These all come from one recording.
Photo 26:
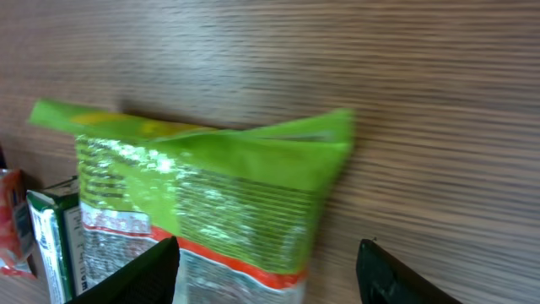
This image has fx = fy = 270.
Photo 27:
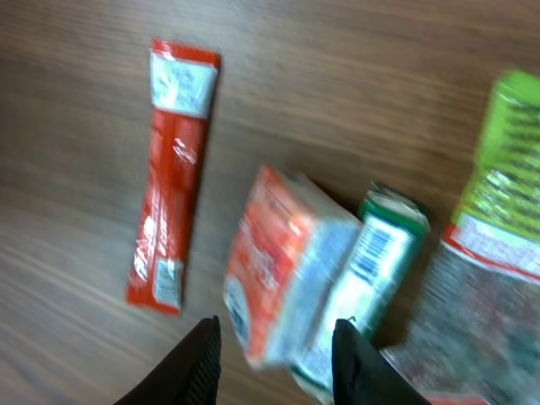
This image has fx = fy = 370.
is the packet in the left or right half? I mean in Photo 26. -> left
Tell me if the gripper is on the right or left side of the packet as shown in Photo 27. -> right
